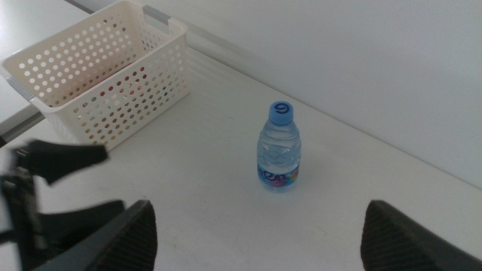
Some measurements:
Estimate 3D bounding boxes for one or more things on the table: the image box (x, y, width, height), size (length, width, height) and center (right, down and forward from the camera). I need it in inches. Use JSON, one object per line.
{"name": "blue plastic water bottle", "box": [258, 101, 43, 91], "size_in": [2.4, 1.3, 6.8], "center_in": [2.2, 1.1, 19.2]}

